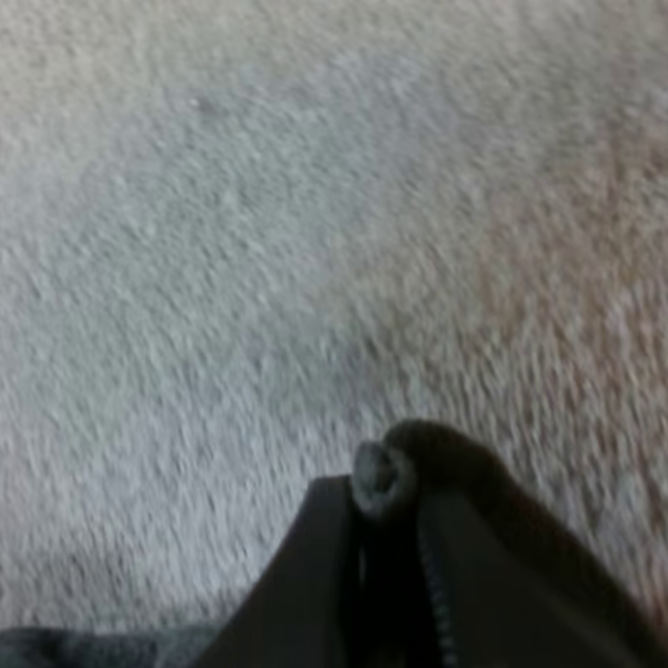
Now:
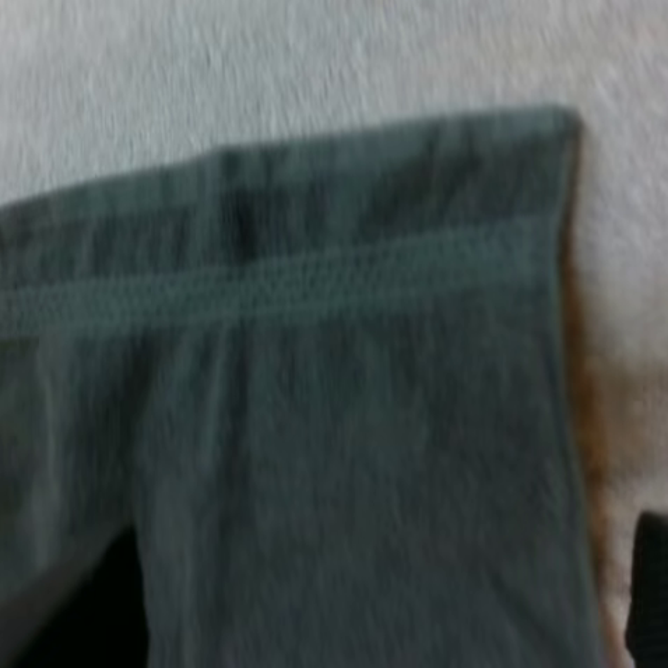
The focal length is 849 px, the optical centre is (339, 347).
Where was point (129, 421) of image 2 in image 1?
out of view
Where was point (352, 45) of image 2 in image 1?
[246, 236]
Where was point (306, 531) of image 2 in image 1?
out of view
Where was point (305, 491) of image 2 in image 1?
out of view
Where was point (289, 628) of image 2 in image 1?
out of view
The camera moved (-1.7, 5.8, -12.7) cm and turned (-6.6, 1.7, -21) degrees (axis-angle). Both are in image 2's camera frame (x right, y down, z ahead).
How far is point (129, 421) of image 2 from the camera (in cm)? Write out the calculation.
Same point in image 1: out of view, so can't triangulate
Estimated depth ≈ 34.2 cm
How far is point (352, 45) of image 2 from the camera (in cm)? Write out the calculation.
Same point in image 1: (246, 236)
Lens distortion: small
With the camera's turn undone = (246, 236) rotated by (6.6, -1.7, 21) degrees = (284, 105)
Parallax in x = 284 − 352 = -68 px
Pixels from centre = 284 − 339 = -55 px
Depth = (focal length × move right − pixels from centre × move ahead) ÷ parallax = (849 × (-1.7) − (-55) × (-12.7)) ÷ (-68) = (-1443.3 − 698.5) ÷ (-68) = -2141.8 ÷ (-68) = 31.5 cm
